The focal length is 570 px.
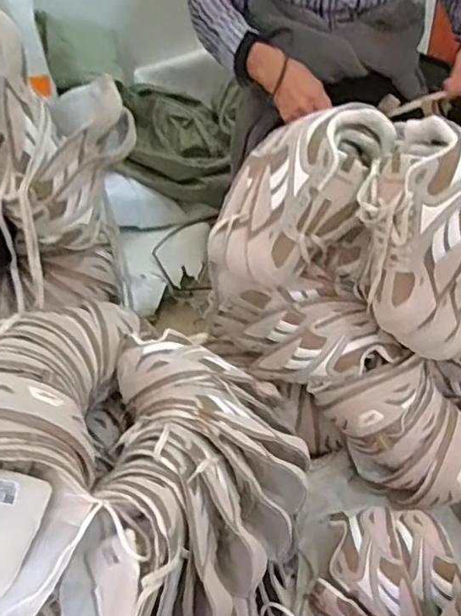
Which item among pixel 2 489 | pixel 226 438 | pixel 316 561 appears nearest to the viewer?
pixel 2 489

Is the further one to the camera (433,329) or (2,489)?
(433,329)

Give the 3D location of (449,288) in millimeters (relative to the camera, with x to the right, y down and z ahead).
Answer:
(276, -24, 700)

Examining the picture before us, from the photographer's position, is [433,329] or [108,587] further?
[433,329]

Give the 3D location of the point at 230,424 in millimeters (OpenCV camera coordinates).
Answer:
(2, 149, 713)

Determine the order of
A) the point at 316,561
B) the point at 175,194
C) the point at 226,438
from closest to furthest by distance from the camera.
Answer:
1. the point at 226,438
2. the point at 316,561
3. the point at 175,194

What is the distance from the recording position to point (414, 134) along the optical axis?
70.2 centimetres

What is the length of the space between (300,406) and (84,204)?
43.2 centimetres

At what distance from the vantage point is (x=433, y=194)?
66.1cm

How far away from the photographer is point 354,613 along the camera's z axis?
68.9 cm

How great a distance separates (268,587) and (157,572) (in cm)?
23.7

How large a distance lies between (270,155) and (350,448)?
455 mm

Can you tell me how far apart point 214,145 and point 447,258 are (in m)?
0.91

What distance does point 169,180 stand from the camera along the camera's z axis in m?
1.45

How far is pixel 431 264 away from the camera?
687 mm

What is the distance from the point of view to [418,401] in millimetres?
800

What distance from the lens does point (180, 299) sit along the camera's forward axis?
132.3 centimetres

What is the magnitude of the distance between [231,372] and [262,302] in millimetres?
158

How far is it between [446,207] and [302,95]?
368 millimetres

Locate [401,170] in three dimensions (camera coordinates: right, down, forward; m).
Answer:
(0.203, -0.158, 0.686)

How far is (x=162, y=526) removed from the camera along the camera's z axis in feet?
1.88

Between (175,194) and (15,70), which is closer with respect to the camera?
(15,70)

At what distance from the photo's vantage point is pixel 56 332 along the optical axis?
807mm
